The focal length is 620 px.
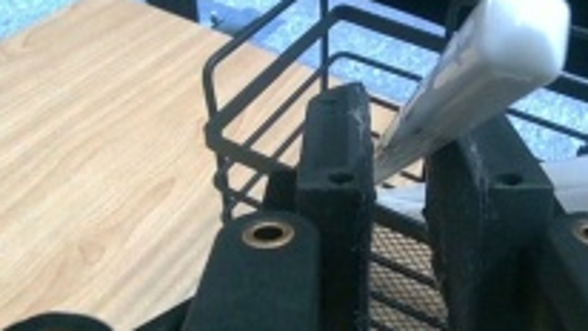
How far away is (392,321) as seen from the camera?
0.267 meters

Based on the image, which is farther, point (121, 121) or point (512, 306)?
point (121, 121)

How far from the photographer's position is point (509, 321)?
8.2 centimetres

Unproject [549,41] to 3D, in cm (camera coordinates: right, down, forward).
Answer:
(2.5, -1.2, 5.8)

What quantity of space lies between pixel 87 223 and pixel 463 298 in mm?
272

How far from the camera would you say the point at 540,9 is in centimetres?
5.9

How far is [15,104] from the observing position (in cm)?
39.1

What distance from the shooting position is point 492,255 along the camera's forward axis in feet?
0.257

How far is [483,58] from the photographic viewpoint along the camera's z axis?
0.061 m

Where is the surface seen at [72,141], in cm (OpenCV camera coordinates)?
(-12.7, -1.5, 36.7)

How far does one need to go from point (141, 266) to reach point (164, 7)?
123.3 centimetres

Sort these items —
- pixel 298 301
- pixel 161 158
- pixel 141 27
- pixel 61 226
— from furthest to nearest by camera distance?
pixel 141 27 > pixel 161 158 > pixel 61 226 > pixel 298 301

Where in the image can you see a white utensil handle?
(469, 67)

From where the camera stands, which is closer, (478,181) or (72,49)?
(478,181)

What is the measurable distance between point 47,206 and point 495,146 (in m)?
0.293

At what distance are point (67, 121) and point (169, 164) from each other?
0.076 meters

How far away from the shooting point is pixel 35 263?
12.11 inches

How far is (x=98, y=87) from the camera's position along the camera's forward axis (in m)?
0.403
